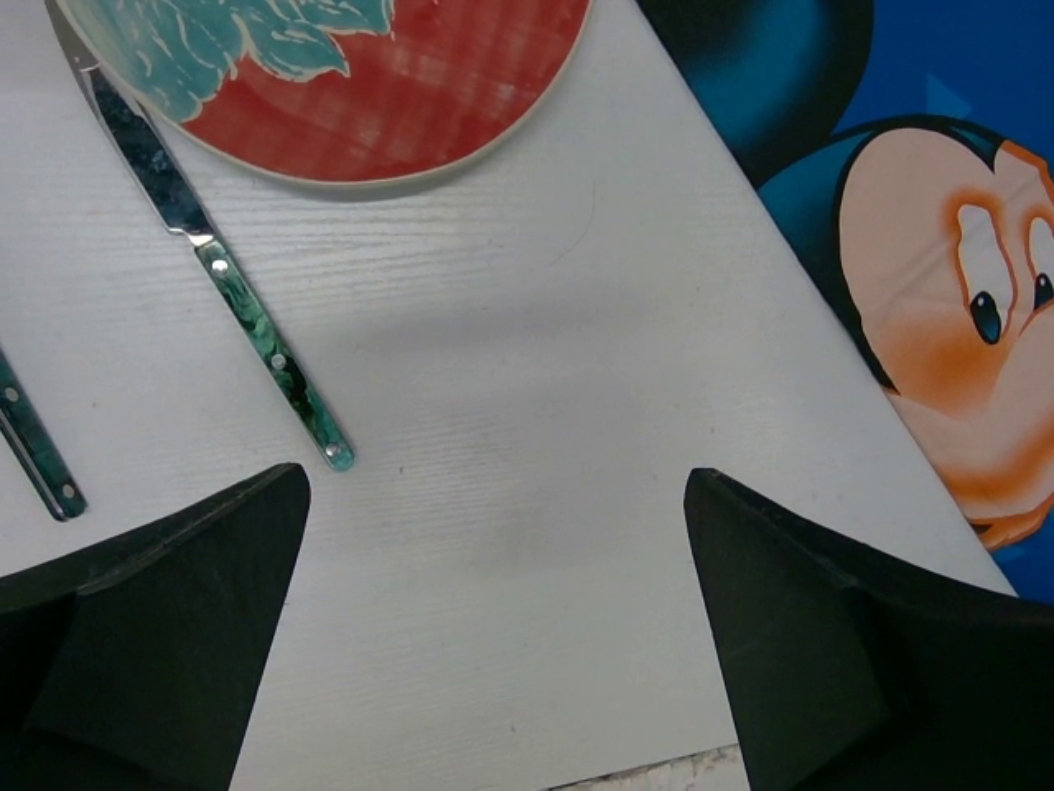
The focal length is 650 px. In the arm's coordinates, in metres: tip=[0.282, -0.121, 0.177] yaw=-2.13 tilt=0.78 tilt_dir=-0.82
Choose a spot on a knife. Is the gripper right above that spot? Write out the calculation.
Knife: at (125, 122)
Going straight down, the gripper lands at: (425, 398)
Gap right in the picture ≈ -0.119 m
Gap up in the picture ≈ 0.115 m
Picture right, in the arm's axes = (cos(yaw), sin(yaw)) = (cos(-2.13), sin(-2.13)) = (-0.531, -0.848)
Picture up, in the arm's axes = (-sin(yaw), cos(yaw)) = (0.848, -0.531)
Move = gap right * picture right + gap up * picture up = -0.119 * (-0.531, -0.848) + 0.115 * (0.848, -0.531) = (0.161, 0.040) m
Target = tip + move = (0.282, -0.121) + (0.161, 0.040) = (0.443, -0.081) m
Length of the move = sqrt(0.161^2 + 0.040^2) = 0.166 m
Lined up (within 0.02 m)? 0.166 >= 0.02, so no
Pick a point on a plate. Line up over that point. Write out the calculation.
Plate: at (320, 91)
Going straight down, the gripper lands at: (425, 398)
Gap right in the picture ≈ -0.043 m
Gap up in the picture ≈ 0.129 m
Picture right, in the arm's axes = (cos(yaw), sin(yaw)) = (cos(-2.13), sin(-2.13)) = (-0.531, -0.848)
Picture up, in the arm's axes = (-sin(yaw), cos(yaw)) = (0.848, -0.531)
Move = gap right * picture right + gap up * picture up = -0.043 * (-0.531, -0.848) + 0.129 * (0.848, -0.531) = (0.132, -0.032) m
Target = tip + move = (0.282, -0.121) + (0.132, -0.032) = (0.414, -0.153) m
Length of the move = sqrt(0.132^2 + (-0.032)^2) = 0.136 m
Already lined up (within 0.02 m)? 0.136 >= 0.02, so no
